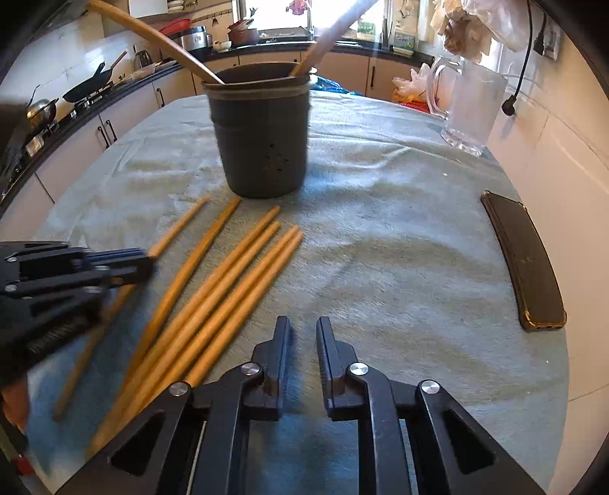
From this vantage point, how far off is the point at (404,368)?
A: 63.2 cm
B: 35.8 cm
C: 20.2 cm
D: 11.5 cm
D
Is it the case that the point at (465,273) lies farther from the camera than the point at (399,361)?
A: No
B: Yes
B
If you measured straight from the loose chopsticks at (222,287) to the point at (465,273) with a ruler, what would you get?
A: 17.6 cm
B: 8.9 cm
A
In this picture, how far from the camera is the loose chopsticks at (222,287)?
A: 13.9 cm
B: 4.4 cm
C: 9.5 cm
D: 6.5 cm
A
